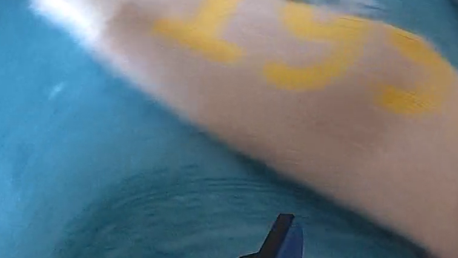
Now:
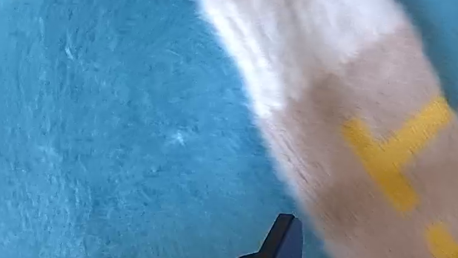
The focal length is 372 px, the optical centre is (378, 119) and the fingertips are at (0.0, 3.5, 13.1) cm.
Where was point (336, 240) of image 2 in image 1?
[189, 104]
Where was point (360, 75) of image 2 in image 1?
out of view
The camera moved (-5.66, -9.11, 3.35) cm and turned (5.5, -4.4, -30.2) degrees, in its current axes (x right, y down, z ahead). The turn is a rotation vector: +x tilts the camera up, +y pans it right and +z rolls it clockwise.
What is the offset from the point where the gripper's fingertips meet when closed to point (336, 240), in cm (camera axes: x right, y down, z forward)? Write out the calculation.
Match in image 1: (189, 104)
Lens distortion: too large to triangulate
Estimated depth ≈ 15.5 cm
Right of the camera ≈ -1.8 cm
Down from the camera ≈ 5.2 cm
Offset = (right, down, depth) - fingertips = (-1.8, 5.2, 15.5) - (0.0, 3.5, 13.1) = (-1.8, 1.7, 2.4) cm
If I closed now, would that point be between the fingertips? no
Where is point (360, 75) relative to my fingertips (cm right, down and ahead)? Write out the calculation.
Match in image 1: out of view, so can't triangulate
Estimated depth ≈ 17.0 cm
Right of the camera = (x - centre x) · depth / focal length = (360 - 378) · 17.0 / 372 = -0.8 cm
Down from the camera = (y - centre y) · depth / focal length = (75 - 119) · 17.0 / 372 = -2.0 cm
Offset = (right, down, depth) - fingertips = (-0.8, -2.0, 17.0) - (0.0, 3.5, 13.1) = (-0.8, -5.5, 3.9) cm
If I closed now, would that point be between the fingertips? no
